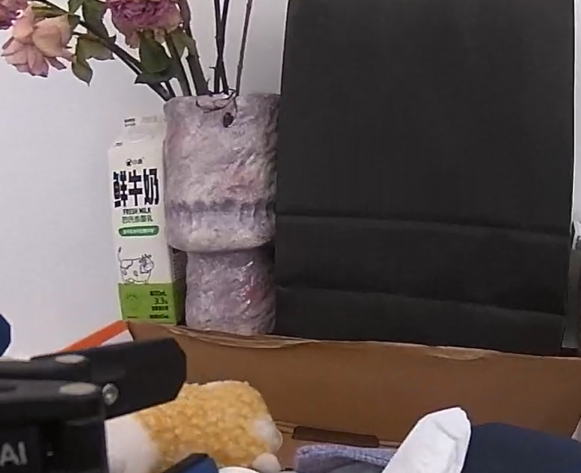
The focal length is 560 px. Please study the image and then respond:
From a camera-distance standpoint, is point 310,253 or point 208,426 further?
point 310,253

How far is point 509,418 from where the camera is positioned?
0.973ft

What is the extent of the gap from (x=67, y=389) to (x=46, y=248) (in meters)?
0.819

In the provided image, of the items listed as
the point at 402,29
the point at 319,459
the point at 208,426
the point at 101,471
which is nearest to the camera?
the point at 101,471

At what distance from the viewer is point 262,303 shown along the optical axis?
0.548 meters

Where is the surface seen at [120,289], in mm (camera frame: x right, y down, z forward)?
(-195, 54, 615)

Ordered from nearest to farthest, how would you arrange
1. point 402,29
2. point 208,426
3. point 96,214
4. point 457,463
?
point 457,463
point 208,426
point 402,29
point 96,214

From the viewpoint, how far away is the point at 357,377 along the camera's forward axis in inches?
12.94

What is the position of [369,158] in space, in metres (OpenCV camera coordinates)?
(0.062, -0.064, 0.448)

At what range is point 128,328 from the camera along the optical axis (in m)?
0.390

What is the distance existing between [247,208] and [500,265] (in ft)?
0.766

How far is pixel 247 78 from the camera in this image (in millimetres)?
608

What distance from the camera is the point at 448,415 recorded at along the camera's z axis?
0.647 feet

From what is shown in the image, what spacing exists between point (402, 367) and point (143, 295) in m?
0.372

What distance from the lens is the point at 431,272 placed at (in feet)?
1.416

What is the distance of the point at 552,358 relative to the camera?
28.0 centimetres

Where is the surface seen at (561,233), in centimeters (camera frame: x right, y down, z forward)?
(19.4, -0.6, 37.0)

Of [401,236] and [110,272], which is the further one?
[110,272]

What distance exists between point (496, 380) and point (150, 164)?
16.67 inches

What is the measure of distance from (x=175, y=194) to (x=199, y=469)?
16.92 inches

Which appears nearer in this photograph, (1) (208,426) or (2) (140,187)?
(1) (208,426)

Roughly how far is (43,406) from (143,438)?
0.179m

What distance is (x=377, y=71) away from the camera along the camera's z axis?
43.7cm
